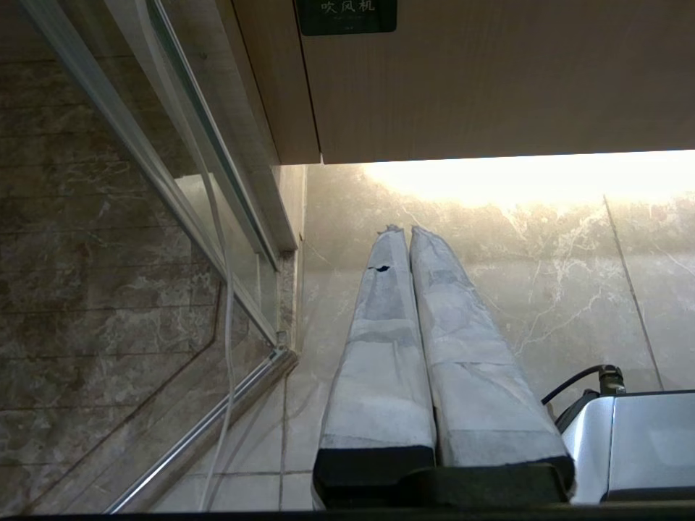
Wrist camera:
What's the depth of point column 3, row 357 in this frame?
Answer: That's 696 mm.
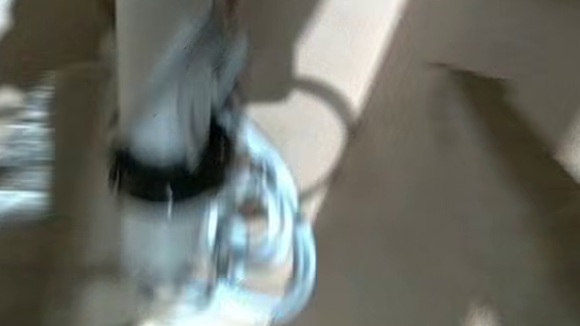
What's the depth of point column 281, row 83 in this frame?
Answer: That's 238 mm.
